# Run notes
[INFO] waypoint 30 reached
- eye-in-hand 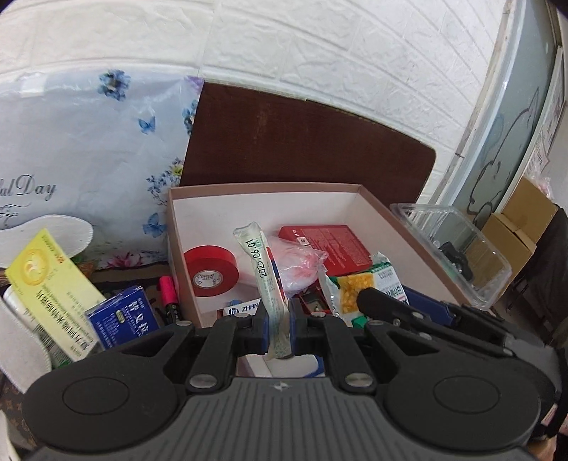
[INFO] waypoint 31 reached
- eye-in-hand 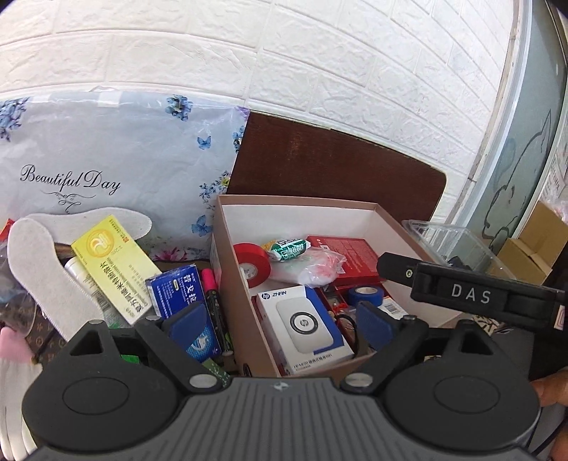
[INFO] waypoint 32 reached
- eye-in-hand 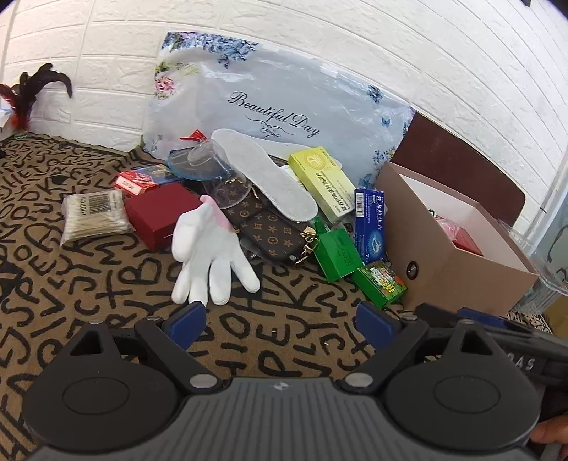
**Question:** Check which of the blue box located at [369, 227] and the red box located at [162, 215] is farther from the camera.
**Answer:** the blue box

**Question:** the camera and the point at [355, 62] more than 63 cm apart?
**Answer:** no

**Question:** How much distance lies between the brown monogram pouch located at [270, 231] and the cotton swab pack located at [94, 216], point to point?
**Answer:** 21.3 cm

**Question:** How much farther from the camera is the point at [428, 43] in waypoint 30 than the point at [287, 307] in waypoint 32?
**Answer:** 5.9 cm

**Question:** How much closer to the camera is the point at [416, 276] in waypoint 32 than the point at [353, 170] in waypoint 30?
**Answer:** 7.7 cm

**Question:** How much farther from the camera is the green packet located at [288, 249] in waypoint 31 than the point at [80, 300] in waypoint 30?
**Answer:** 21.1 cm

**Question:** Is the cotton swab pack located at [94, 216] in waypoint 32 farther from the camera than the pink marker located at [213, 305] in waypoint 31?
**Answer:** no

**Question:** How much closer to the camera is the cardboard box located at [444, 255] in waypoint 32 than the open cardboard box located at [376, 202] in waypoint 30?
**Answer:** 11.4 cm

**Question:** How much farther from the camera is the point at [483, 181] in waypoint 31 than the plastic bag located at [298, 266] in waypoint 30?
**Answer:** 31.4 cm

